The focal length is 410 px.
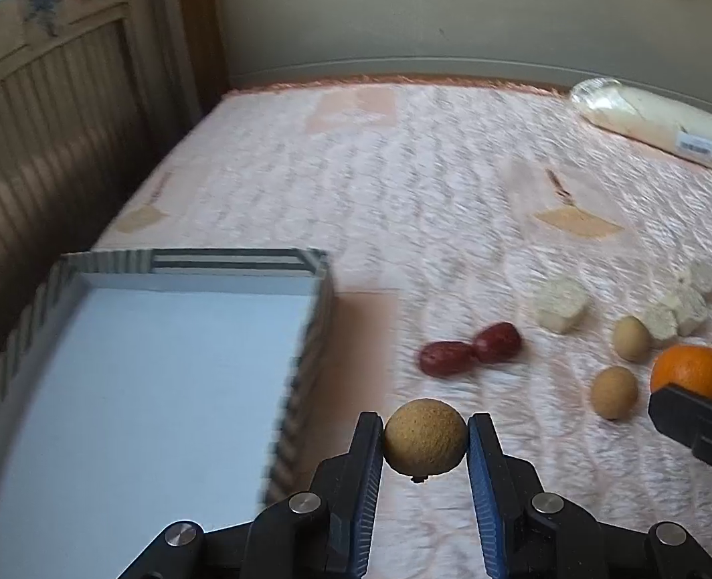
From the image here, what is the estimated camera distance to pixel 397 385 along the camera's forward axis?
0.20 meters

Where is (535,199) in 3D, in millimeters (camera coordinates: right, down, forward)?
(146, -78, 314)

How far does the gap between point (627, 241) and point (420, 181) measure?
17.8cm

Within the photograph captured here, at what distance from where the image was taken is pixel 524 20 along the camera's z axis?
597 millimetres

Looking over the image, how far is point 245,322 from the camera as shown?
0.24 meters

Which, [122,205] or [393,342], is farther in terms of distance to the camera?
[122,205]

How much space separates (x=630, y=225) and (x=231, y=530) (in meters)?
0.35

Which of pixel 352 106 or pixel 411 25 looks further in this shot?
pixel 411 25

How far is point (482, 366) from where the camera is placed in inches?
8.16

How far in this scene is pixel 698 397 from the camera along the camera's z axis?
9.1 cm

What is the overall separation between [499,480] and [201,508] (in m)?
0.15

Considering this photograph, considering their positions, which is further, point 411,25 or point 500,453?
point 411,25

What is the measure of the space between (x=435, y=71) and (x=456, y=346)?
67.0 cm

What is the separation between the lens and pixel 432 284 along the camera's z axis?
0.25 meters

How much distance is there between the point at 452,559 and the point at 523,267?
0.619 ft

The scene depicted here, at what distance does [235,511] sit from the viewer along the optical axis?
0.16m

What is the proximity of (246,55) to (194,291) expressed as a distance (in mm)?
643

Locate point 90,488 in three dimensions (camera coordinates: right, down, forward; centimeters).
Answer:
(-15.3, 10.2, 17.3)

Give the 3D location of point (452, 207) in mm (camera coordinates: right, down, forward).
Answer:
(73, -65, 312)

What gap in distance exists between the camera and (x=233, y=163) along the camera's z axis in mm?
402

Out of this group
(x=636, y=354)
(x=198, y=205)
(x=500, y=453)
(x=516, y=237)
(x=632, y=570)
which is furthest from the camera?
(x=198, y=205)

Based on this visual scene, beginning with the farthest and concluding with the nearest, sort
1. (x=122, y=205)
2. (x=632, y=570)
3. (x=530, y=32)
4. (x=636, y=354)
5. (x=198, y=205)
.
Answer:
(x=530, y=32) > (x=122, y=205) > (x=198, y=205) > (x=636, y=354) > (x=632, y=570)

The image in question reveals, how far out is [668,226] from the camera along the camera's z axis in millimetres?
283
